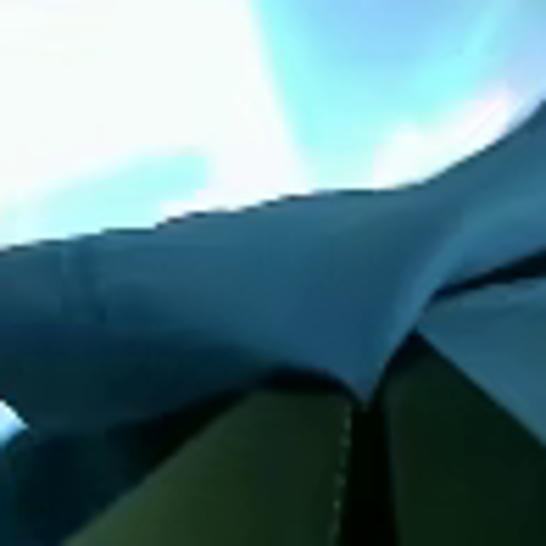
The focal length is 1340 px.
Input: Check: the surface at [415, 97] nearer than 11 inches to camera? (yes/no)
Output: No
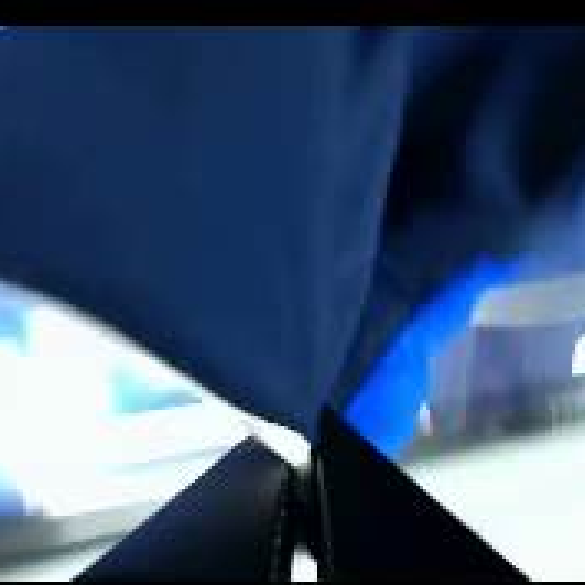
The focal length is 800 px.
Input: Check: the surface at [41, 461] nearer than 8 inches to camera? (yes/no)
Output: No
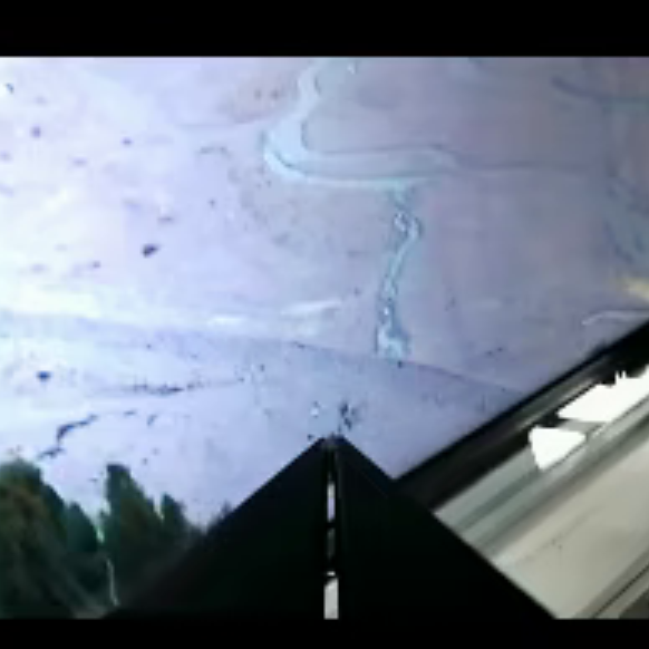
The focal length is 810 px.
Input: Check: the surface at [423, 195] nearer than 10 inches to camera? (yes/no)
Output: No
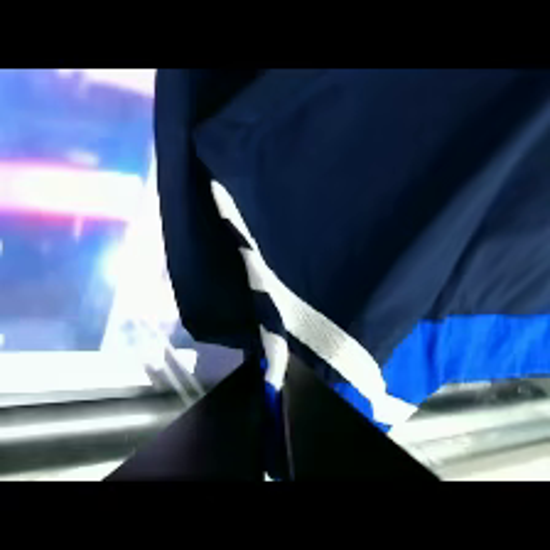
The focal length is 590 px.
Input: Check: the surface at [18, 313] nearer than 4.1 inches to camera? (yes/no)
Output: No
